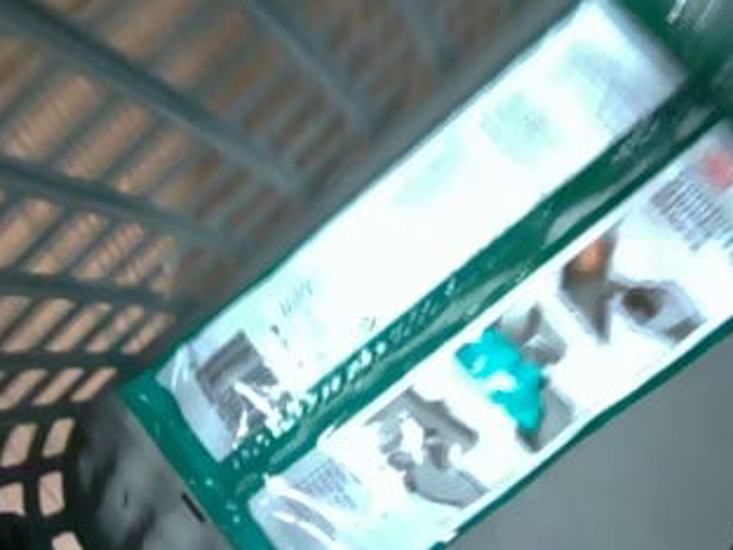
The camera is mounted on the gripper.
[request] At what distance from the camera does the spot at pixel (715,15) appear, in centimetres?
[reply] 28.9 cm
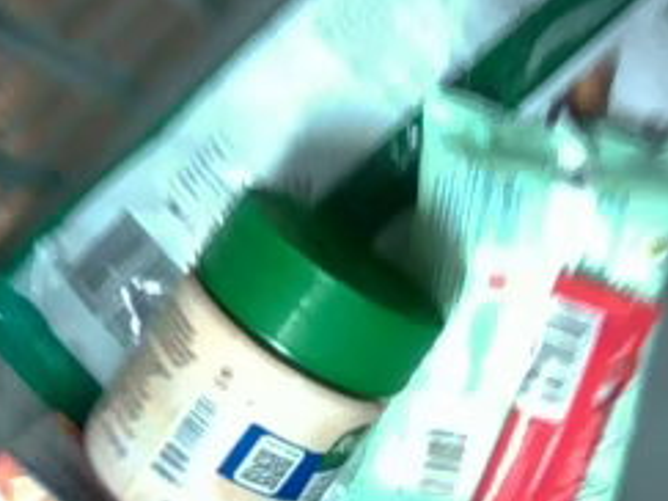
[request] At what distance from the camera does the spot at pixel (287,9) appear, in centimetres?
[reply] 28.3 cm
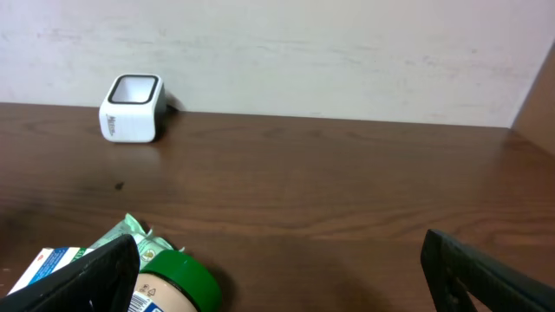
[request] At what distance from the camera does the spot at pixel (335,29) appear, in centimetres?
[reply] 51.8 cm
